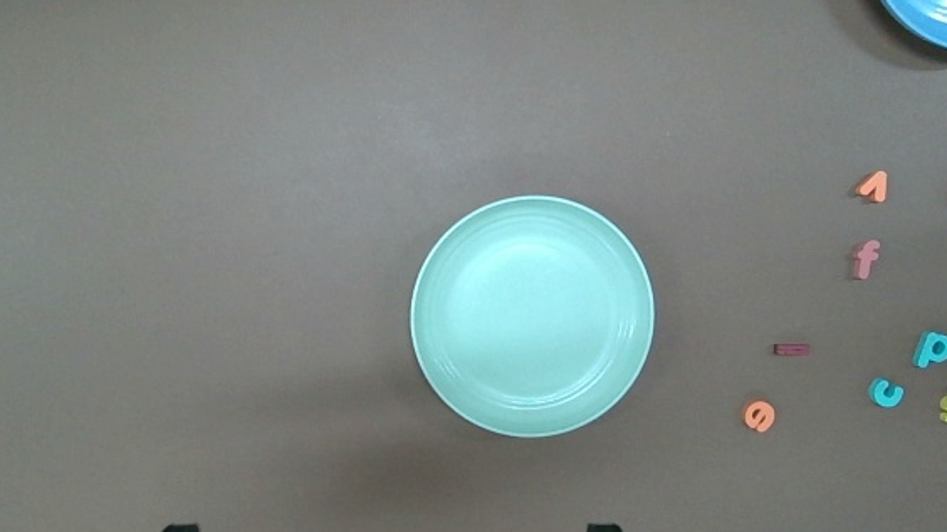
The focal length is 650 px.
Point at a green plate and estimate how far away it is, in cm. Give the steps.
Position in the image: (534, 306)
Opposite edges: (412, 316), (654, 316)
Apparent span = 654 − 412 = 242 px
Actual span ≈ 19.7 cm
Depth = focal length × actual span / apparent span = 650 × 19.7 / 242 = 52.9 cm
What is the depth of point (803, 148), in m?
0.539
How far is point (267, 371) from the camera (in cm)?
55.2
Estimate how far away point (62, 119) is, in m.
0.531
